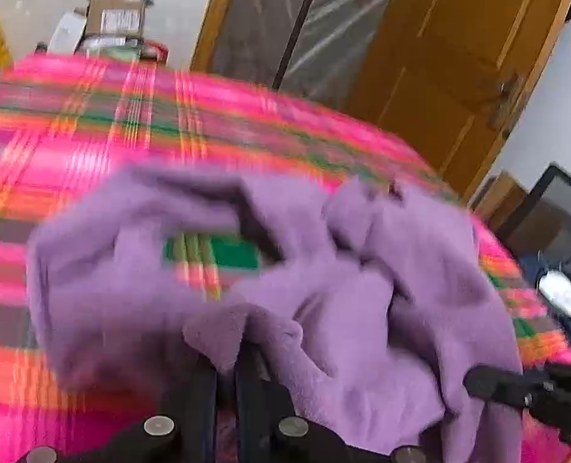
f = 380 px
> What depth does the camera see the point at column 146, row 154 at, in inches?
Somewhere near 13.3 in.
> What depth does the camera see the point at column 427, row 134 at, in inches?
Somewhere near 48.3 in.
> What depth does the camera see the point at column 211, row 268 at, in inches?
Somewhere near 10.2 in.
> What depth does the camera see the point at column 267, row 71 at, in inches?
Somewhere near 66.5 in.
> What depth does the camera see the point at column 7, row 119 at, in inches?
Somewhere near 11.7 in.
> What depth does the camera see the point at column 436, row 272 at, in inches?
Somewhere near 9.8 in.
